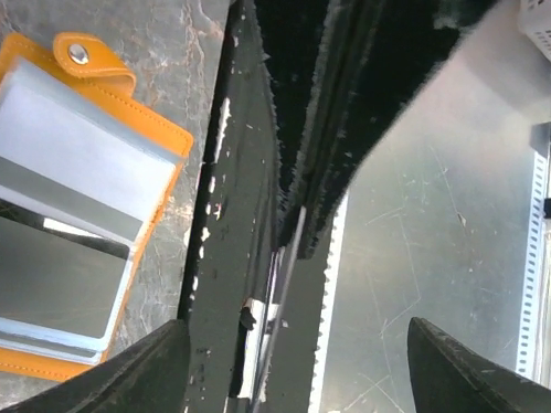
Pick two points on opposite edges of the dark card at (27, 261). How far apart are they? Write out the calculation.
Actual span: about 5.3 cm
Edge pixels: (8, 318), (43, 217)
Apparent span = sqrt((43 - 8)^2 + (318 - 217)^2) = 107 px
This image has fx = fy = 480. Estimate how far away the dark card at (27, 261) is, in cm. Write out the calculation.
Distance = focal length * actual span / apparent span = 480 * 5.3 / 107 = 23.8 cm
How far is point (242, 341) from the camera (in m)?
0.336
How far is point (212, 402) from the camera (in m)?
0.321
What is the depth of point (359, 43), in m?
0.077
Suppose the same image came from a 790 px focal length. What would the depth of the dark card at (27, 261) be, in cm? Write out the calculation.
Distance = focal length * actual span / apparent span = 790 * 5.3 / 107 = 39.1 cm
